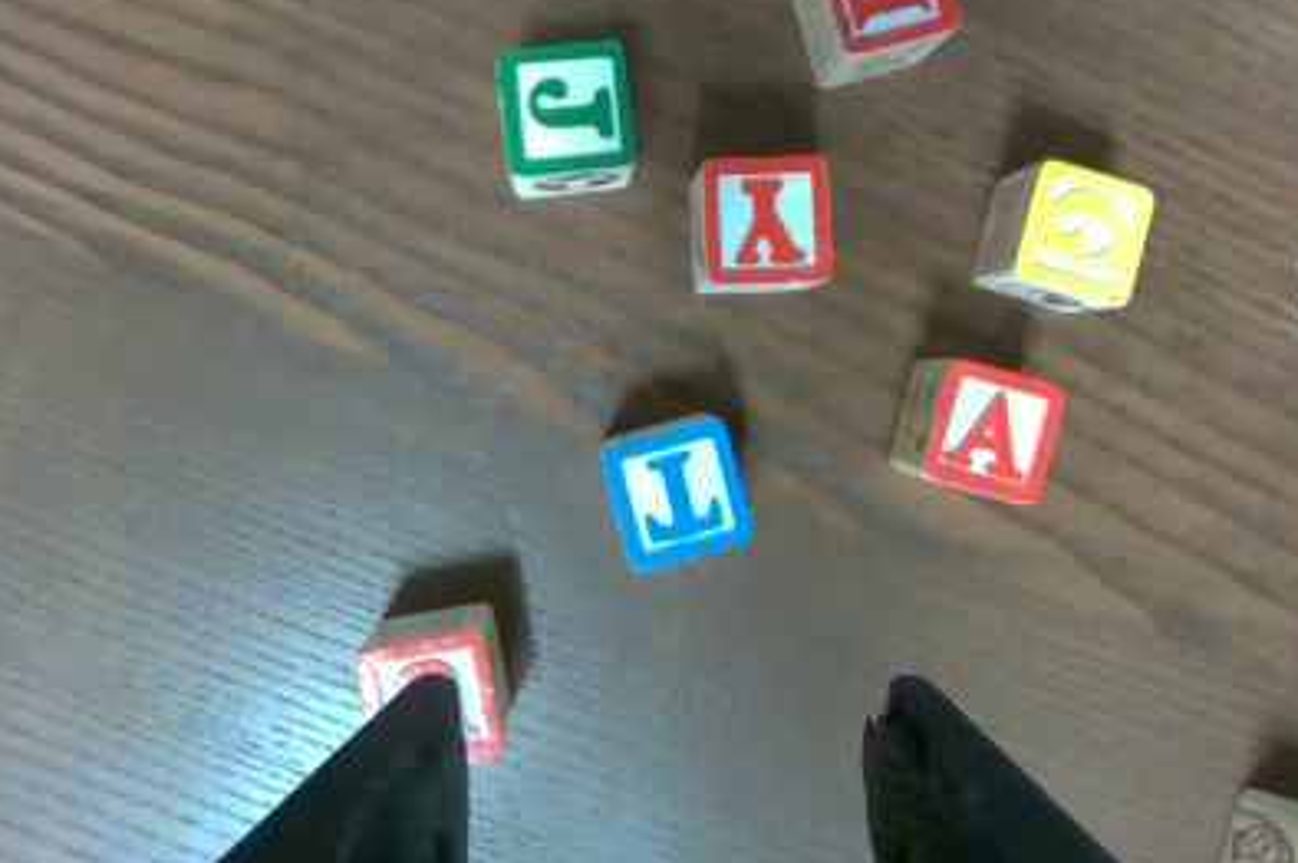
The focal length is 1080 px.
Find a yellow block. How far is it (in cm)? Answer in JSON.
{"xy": [1088, 215], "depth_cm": 26.0}
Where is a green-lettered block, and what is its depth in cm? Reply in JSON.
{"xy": [561, 80], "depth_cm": 25.1}
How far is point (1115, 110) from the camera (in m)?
0.29
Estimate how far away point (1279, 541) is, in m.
0.30
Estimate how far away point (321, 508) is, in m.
0.28
